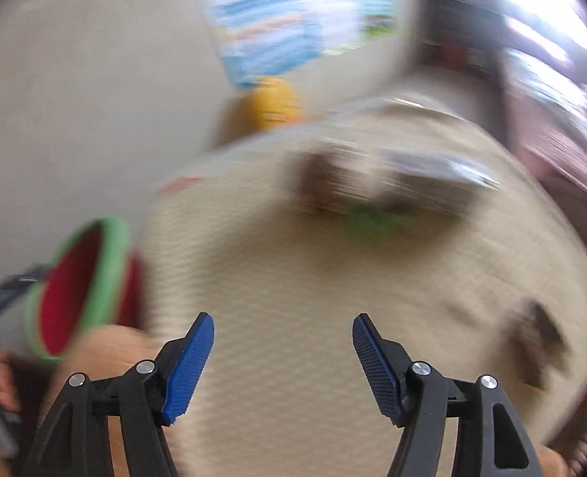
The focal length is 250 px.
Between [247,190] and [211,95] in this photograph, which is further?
[211,95]

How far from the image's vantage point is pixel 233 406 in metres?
0.17

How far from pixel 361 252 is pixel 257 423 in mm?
174

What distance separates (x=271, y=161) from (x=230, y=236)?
4.87 inches

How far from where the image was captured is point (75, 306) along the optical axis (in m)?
0.33

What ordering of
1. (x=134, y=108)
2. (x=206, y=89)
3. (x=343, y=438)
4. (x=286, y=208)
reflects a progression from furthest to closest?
(x=206, y=89) → (x=134, y=108) → (x=286, y=208) → (x=343, y=438)

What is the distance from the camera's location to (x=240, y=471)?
133 mm

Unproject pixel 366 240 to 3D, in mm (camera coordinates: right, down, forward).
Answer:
(70, 1, 235)

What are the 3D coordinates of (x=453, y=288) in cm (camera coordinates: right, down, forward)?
(14.5, 4.2, 19.1)

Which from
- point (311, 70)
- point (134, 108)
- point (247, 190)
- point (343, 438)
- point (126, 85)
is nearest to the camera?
point (343, 438)

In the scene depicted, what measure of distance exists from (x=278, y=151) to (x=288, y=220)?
4.94 inches

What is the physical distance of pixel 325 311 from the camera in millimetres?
204

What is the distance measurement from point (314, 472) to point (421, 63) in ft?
8.10

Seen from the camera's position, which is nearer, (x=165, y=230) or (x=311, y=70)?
(x=165, y=230)

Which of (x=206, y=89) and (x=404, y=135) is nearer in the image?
(x=404, y=135)

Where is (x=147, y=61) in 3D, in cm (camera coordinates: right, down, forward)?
(-31.7, -40.4, 39.0)

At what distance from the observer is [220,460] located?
0.14m

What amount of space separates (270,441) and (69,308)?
429mm

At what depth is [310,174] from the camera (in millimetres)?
235

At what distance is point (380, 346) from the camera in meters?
0.08

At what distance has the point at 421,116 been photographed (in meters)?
0.34

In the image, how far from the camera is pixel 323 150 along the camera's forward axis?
22.6 cm

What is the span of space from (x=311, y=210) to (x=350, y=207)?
4.3 centimetres
